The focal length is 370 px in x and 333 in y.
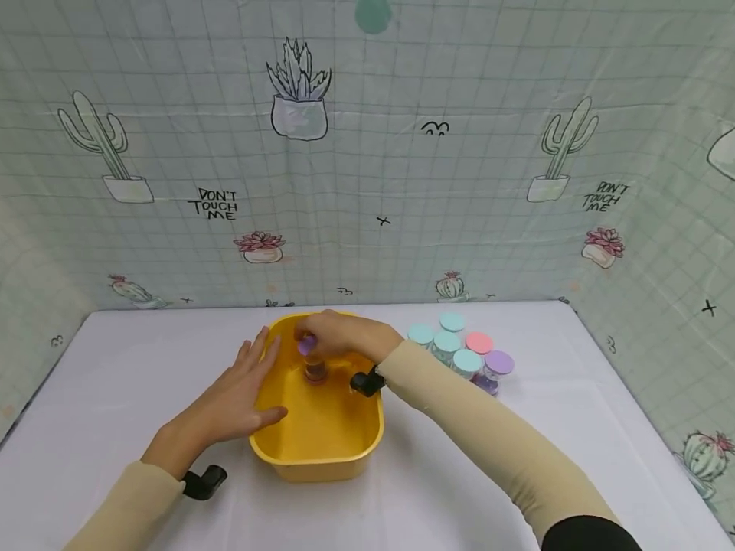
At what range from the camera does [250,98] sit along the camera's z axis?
1.464 feet

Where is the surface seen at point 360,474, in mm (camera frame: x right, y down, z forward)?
(-10, 315, 530)

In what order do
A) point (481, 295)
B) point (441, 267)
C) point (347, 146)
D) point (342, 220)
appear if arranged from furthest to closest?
point (481, 295)
point (441, 267)
point (342, 220)
point (347, 146)

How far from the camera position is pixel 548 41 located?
426mm

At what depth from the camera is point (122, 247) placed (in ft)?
1.970

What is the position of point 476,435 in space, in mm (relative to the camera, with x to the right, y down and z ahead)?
(107, 174, 368)

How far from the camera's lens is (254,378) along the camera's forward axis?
480mm

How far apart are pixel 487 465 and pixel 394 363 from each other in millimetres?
141

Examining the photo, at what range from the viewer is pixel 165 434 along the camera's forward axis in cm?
40.3

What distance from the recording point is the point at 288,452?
54.2 centimetres

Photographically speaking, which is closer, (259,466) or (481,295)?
(259,466)

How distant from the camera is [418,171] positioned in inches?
21.10

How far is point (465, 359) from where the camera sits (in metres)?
0.585

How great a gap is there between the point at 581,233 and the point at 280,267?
547mm

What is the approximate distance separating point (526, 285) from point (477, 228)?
223 millimetres

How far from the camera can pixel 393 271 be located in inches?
27.90

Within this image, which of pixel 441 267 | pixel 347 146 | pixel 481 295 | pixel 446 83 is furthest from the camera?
pixel 481 295

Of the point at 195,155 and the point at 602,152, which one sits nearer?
the point at 195,155

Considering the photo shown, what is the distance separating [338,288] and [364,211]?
216 millimetres

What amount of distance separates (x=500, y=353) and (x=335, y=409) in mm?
282

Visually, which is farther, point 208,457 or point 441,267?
point 441,267

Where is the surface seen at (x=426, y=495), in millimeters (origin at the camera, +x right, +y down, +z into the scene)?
(83, 341, 521)

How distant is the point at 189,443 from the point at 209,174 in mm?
374
